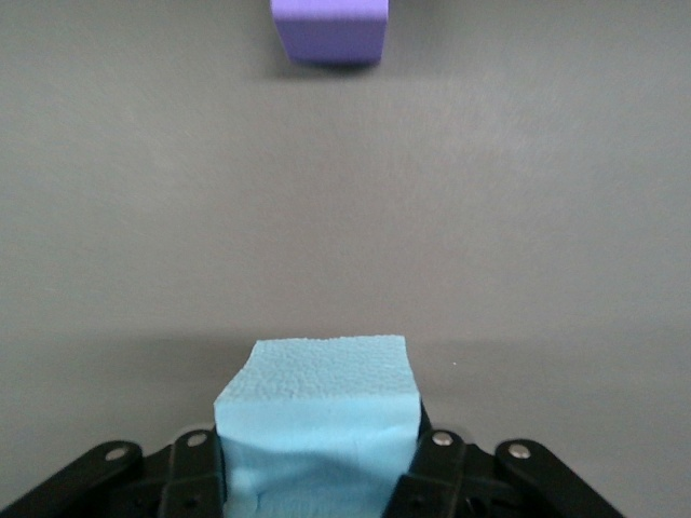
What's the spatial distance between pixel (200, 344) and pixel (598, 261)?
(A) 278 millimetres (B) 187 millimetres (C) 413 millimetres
A
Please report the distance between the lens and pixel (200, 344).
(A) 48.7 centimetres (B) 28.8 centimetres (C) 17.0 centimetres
B
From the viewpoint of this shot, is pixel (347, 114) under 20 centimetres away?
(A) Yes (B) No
B
